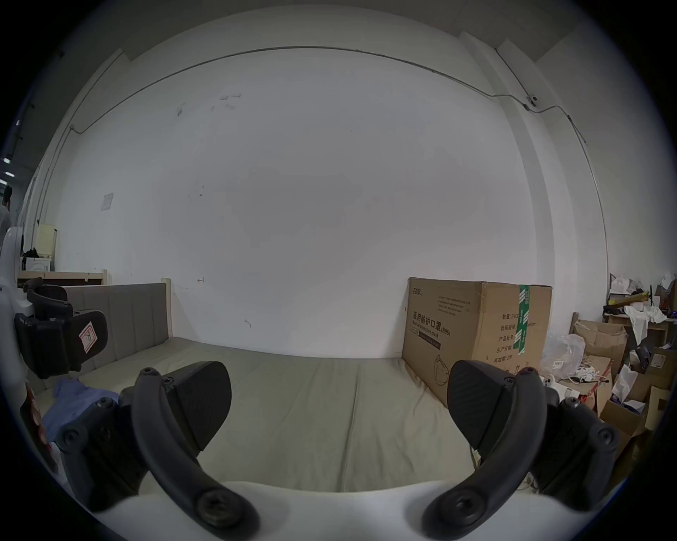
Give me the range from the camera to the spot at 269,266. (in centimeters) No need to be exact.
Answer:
107
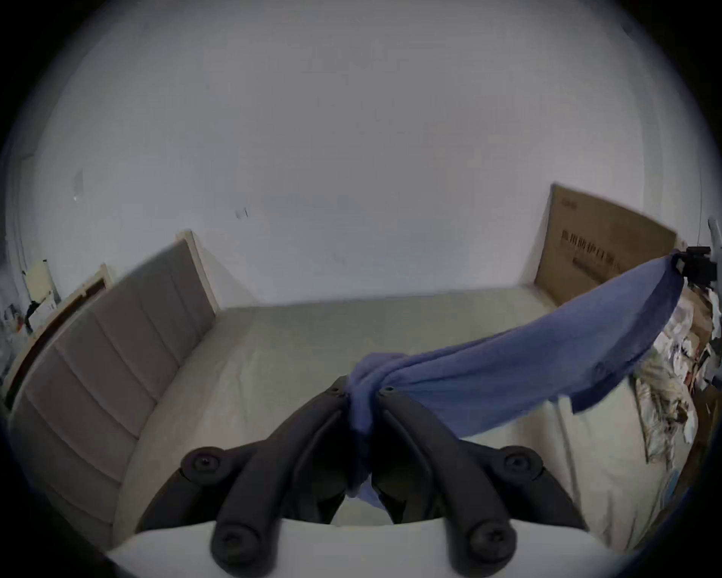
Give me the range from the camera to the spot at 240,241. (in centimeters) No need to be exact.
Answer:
71
